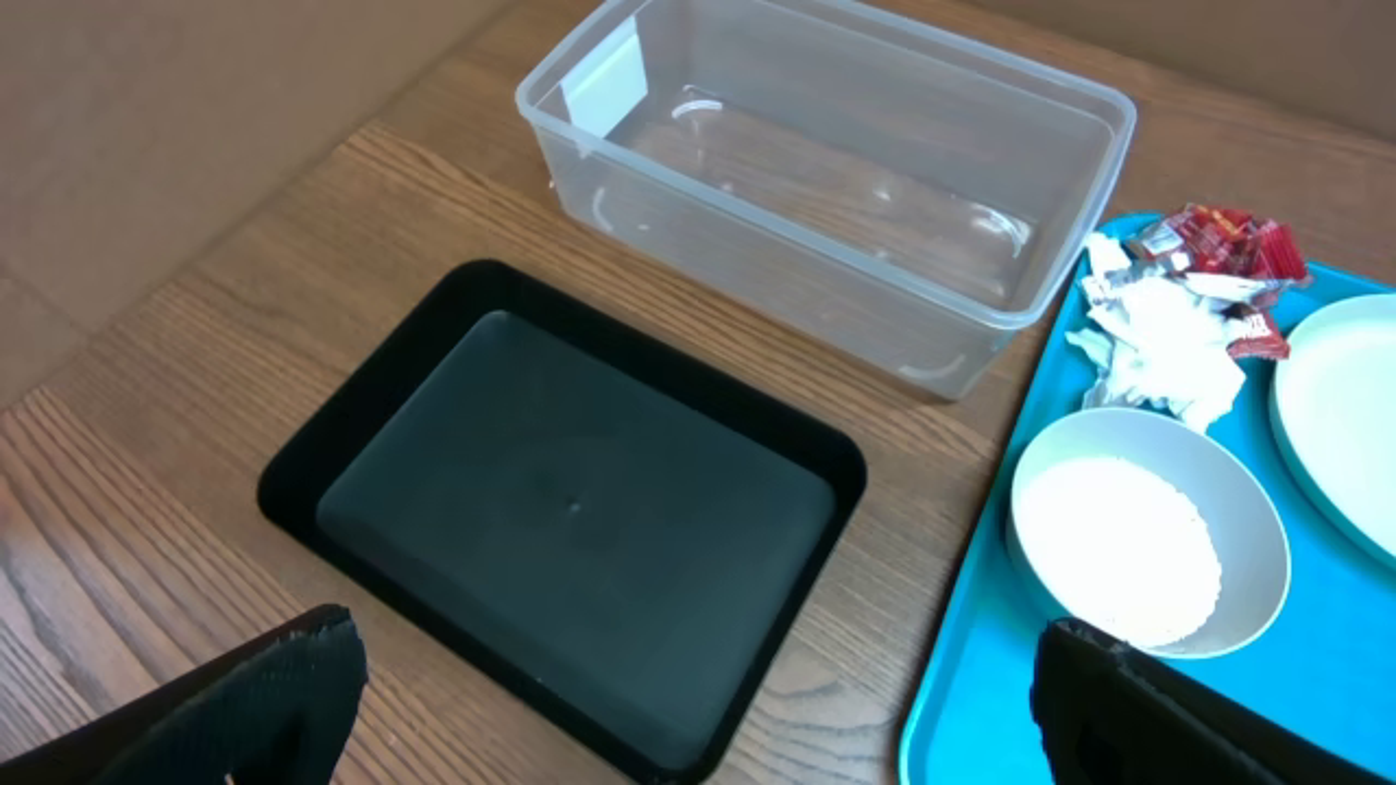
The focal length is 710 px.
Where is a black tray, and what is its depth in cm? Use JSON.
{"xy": [583, 502], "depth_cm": 39.0}
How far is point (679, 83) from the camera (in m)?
0.54
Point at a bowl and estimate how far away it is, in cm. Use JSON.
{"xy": [1130, 435], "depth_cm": 36.0}
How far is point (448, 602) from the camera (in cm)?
36.7
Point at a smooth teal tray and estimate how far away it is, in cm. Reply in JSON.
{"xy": [1312, 677], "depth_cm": 33.2}
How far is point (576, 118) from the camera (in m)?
0.46
